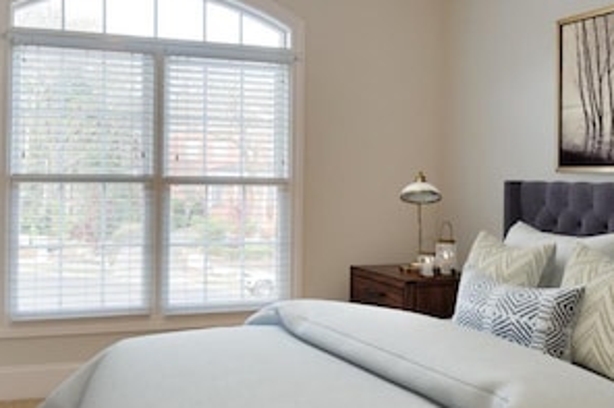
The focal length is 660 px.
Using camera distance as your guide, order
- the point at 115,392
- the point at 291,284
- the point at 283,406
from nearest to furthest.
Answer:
the point at 283,406, the point at 115,392, the point at 291,284

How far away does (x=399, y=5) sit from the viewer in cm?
462

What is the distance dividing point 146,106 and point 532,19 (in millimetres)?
2288

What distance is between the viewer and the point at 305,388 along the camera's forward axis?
2.02 m

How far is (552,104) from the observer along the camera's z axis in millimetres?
3977

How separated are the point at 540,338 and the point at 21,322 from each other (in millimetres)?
2560

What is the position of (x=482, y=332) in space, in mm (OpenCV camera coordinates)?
(588, 446, 2499)

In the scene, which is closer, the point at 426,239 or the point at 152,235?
the point at 152,235

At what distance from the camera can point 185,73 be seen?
3.88 metres

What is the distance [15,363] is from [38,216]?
84 centimetres

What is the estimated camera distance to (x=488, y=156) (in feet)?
14.5

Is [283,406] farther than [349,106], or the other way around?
[349,106]

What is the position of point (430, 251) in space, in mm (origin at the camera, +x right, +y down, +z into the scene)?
(789, 313, 4713)

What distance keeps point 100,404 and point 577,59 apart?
3.01 metres

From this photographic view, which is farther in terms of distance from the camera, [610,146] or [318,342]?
[610,146]

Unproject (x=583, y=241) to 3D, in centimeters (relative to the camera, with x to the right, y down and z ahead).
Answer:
(119, 16, 323)

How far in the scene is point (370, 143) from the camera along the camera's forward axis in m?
4.55

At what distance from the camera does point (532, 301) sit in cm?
265

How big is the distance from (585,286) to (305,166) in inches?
78.5

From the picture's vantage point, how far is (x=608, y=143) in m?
3.65

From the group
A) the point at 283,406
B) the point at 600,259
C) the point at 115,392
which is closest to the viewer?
the point at 283,406

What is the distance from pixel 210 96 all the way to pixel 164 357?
2.02 metres

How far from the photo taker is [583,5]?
3786 millimetres
